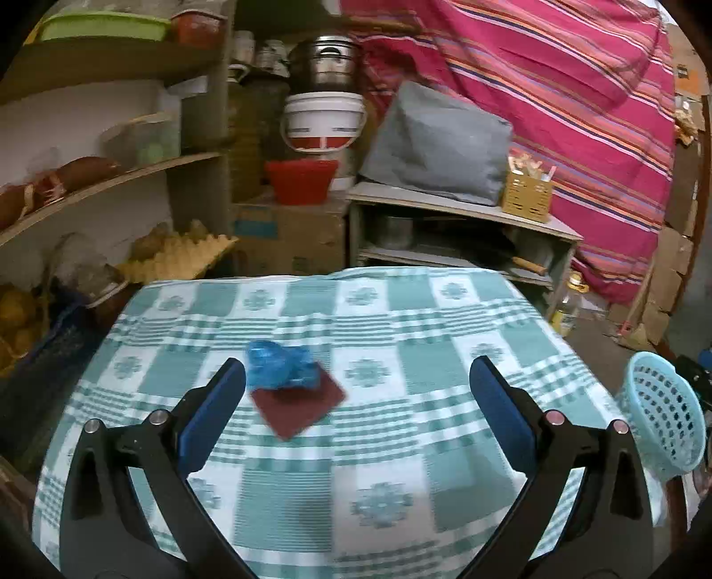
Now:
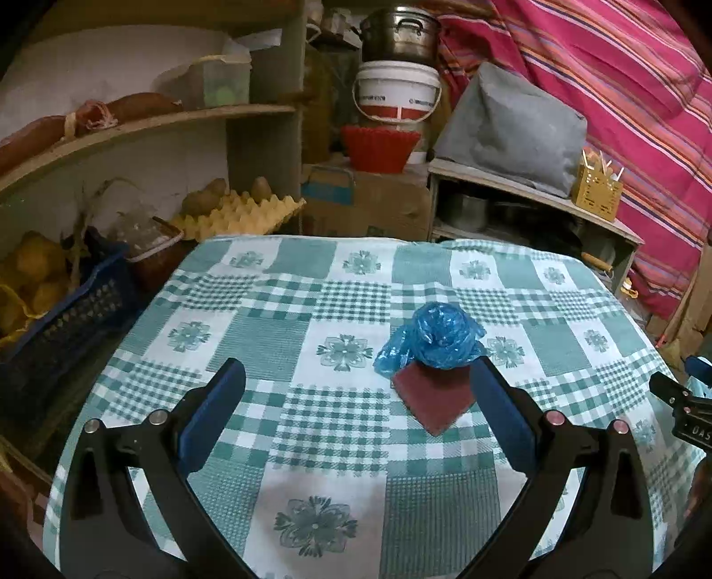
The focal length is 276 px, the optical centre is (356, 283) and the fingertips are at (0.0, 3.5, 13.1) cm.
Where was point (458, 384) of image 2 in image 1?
[302, 402]
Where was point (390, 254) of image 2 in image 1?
[282, 290]
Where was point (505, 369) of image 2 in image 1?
[361, 389]
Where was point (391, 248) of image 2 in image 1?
[284, 285]
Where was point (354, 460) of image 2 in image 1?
[222, 455]
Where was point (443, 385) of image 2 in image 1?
[288, 402]
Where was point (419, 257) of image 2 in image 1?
[308, 290]
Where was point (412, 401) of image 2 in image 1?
[262, 413]
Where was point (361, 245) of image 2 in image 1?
[259, 284]
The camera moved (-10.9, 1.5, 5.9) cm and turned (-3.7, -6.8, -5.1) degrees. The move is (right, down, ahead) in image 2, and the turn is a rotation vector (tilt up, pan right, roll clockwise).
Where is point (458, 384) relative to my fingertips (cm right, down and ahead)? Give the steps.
Match in image 1: (302, 402)
Lens distortion: too large to triangulate
Depth by eye: about 19.0 cm
Right of the camera: about 7.8 cm
Down from the camera: about 7.7 cm
Offset = (right, down, depth) - fingertips = (7.8, 7.7, 19.0) - (0.0, 3.5, 13.1) = (7.8, 4.2, 5.9) cm
Between the fingers? no
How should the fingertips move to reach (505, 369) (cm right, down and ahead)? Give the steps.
Match in image 1: (361, 389)
Lens distortion: too large to triangulate
Depth by eye: about 22.0 cm
Right of the camera: about 13.9 cm
Down from the camera: about 8.0 cm
Offset = (right, down, depth) - fingertips = (13.9, 8.0, 22.0) - (0.0, 3.5, 13.1) = (13.9, 4.5, 8.9) cm
Between the fingers? no
